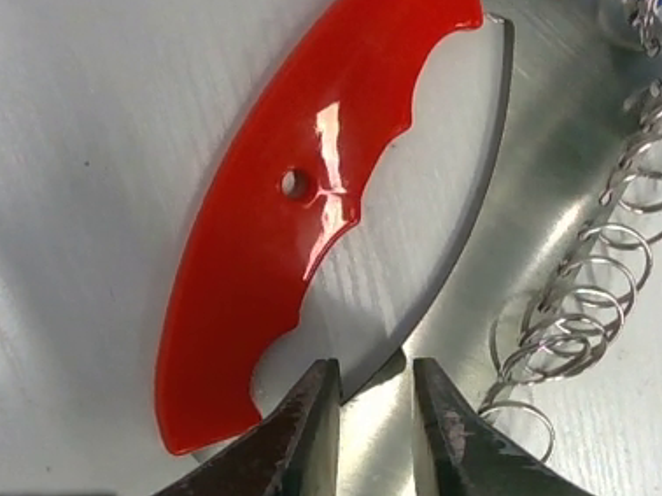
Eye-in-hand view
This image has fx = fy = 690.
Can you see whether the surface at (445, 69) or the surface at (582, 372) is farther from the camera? the surface at (582, 372)
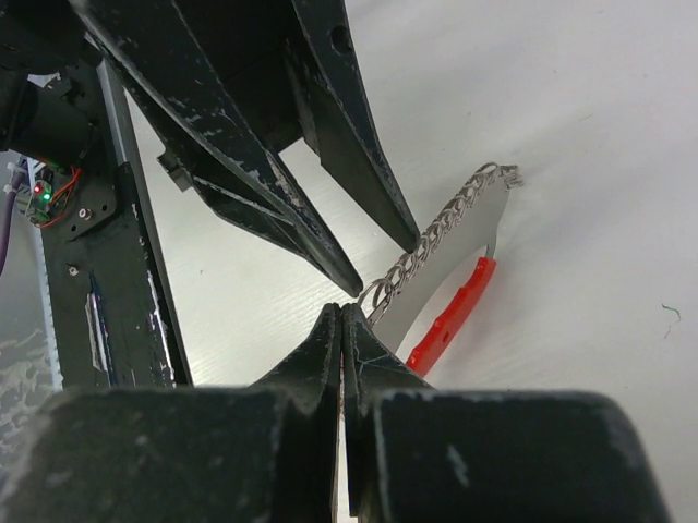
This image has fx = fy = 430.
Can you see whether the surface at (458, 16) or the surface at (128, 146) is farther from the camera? the surface at (128, 146)
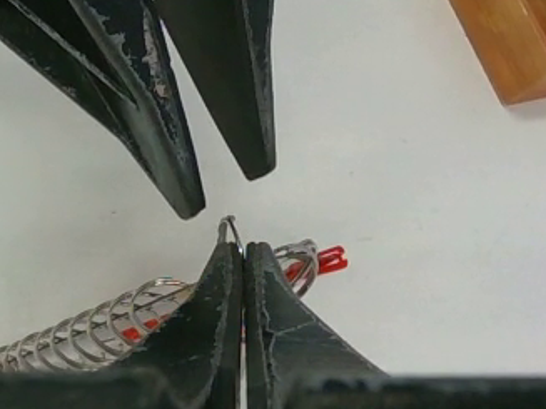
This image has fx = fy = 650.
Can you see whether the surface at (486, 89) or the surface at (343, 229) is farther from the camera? the surface at (486, 89)
